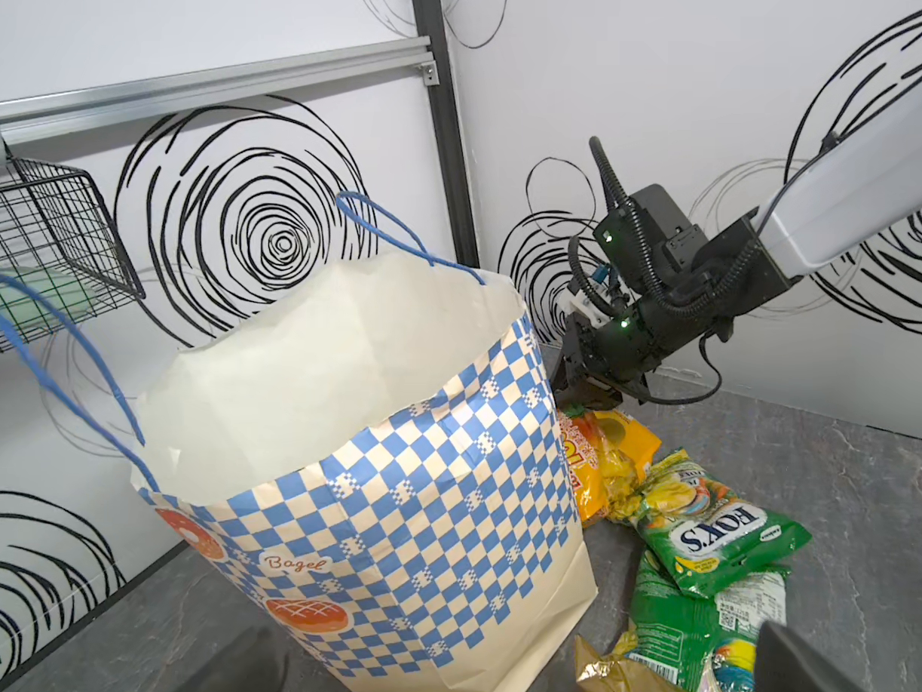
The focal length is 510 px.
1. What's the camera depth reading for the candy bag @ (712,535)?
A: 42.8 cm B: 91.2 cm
A
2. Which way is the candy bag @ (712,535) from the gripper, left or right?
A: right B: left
A
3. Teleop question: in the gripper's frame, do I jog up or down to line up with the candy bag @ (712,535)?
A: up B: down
B
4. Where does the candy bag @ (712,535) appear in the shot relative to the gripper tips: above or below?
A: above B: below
A
